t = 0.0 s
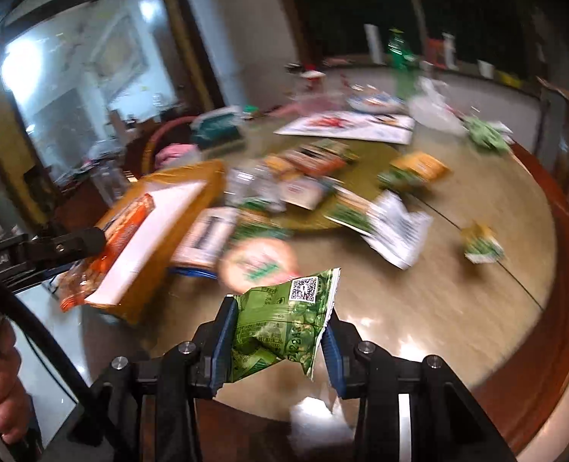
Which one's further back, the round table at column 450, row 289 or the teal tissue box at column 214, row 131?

Between the round table at column 450, row 289 and the teal tissue box at column 214, row 131, the one lying at greater depth is the teal tissue box.

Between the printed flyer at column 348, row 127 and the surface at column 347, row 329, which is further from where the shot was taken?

Between the printed flyer at column 348, row 127 and the surface at column 347, row 329, the one that lies farther from the camera is the printed flyer at column 348, row 127.

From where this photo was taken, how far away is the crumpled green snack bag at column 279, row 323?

The distance from the camera to the crumpled green snack bag at column 279, row 323 is 9.3 centimeters.

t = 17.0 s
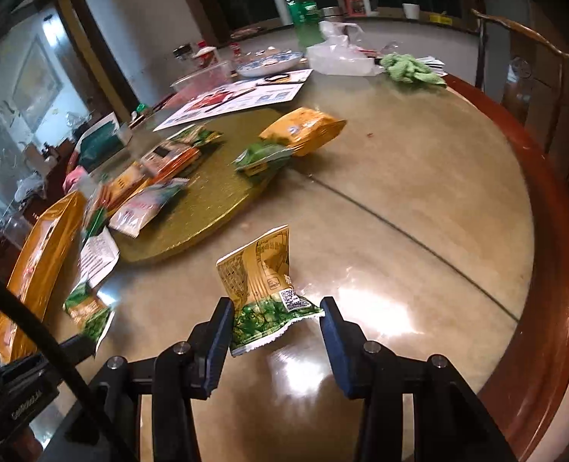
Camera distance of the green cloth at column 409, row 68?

The z-distance from the camera to the green cloth at column 409, row 68 is 28.8 centimeters.

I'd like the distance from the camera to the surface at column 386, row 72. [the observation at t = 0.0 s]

The estimated depth of the surface at column 386, row 72 from the camera is 116.3 centimeters.

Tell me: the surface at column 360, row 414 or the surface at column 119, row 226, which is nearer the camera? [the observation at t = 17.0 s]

Weighing the surface at column 360, row 414 against the surface at column 119, row 226 for camera distance, the nearer is the surface at column 360, row 414.

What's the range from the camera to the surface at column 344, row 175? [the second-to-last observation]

The distance between the lens and the surface at column 344, row 175 is 35.3 centimeters.

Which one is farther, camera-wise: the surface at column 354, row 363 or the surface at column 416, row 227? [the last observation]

Of the surface at column 354, row 363 and the surface at column 416, row 227, the one sitting further away is the surface at column 416, row 227.

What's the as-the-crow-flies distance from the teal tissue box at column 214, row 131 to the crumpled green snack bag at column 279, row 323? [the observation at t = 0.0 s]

Taking depth into account, the teal tissue box at column 214, row 131 and the crumpled green snack bag at column 279, row 323 are 58.9 centimeters apart.

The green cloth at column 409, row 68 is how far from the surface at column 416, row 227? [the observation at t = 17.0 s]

The Euclidean distance from the surface at column 416, row 227 to the green cloth at column 409, row 68 measures 32.4 centimeters.

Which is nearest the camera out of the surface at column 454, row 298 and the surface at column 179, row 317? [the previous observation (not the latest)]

Of the surface at column 454, row 298 and the surface at column 179, row 317, nearest the camera position is the surface at column 454, row 298.

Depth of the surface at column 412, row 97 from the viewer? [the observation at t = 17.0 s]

The distance from the camera to the surface at column 412, row 97 is 29.4 centimeters.

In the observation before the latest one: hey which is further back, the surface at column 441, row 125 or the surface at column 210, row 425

Depth comparison of the surface at column 441, row 125 and the surface at column 210, row 425: the farther is the surface at column 441, row 125.

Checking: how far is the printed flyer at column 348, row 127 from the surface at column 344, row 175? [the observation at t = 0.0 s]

A string stretched from the printed flyer at column 348, row 127 to the surface at column 344, row 175 would measure 22.5 centimeters.

